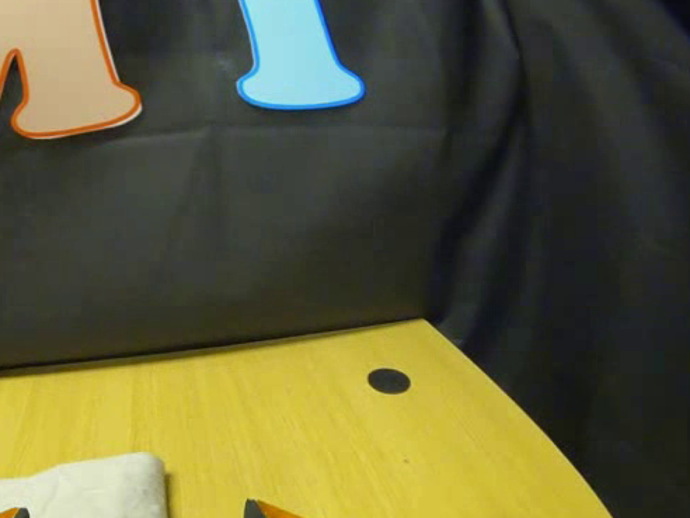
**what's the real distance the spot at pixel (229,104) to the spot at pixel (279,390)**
~372 mm

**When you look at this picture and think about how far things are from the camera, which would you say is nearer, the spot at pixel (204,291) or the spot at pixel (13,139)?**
It looks like the spot at pixel (13,139) is nearer.

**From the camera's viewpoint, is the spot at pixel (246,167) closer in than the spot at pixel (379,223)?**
yes

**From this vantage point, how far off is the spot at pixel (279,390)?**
The camera is 489 mm from the spot at pixel (279,390).

